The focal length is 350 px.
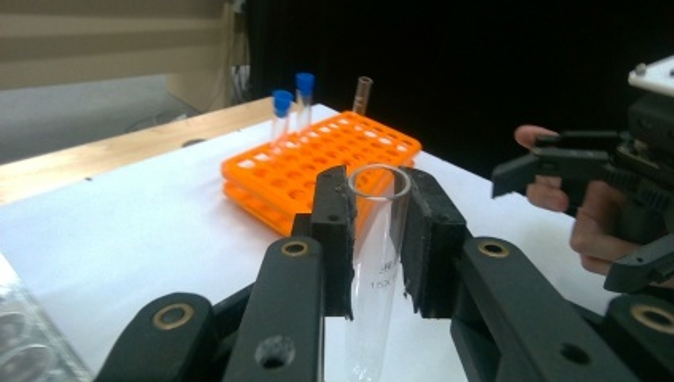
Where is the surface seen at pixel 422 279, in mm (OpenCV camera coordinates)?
(21, 21, 83)

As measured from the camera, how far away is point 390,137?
46.2cm

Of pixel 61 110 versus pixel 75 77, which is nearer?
pixel 75 77

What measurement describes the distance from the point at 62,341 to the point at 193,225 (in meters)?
0.18

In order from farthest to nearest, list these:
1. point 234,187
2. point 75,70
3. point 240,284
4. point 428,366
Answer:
point 75,70 > point 234,187 > point 240,284 > point 428,366

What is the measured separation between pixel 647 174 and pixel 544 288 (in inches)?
9.04

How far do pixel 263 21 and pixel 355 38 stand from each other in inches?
15.36

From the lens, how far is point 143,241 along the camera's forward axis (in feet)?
0.98

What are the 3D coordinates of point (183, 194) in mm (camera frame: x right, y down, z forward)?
(-159, 4, 358)

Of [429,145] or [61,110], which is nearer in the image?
[429,145]

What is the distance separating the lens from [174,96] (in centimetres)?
210.0

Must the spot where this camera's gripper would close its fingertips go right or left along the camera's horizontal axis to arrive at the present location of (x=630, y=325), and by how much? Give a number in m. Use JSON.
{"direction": "right", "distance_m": 0.038}

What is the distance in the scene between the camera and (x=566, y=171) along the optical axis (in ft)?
0.81

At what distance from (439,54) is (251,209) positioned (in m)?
0.91

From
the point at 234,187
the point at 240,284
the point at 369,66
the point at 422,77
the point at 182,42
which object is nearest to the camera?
the point at 240,284

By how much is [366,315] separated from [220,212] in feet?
0.89

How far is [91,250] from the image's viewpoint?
0.28 m

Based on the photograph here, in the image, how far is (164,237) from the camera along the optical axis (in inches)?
12.05

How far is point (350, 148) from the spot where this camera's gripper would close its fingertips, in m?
0.30

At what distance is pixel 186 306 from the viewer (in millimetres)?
61

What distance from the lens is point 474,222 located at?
415 mm

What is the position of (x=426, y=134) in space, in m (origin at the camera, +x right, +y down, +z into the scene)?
(0.302, -0.189, 1.154)

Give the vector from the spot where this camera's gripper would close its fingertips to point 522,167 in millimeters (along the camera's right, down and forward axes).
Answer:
(127, -19, 143)

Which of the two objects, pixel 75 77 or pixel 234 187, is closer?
pixel 234 187

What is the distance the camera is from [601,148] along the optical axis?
0.25 metres

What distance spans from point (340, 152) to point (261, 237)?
0.447 feet

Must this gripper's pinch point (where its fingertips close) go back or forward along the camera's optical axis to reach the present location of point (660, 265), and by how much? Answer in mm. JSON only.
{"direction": "forward", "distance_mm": 60}
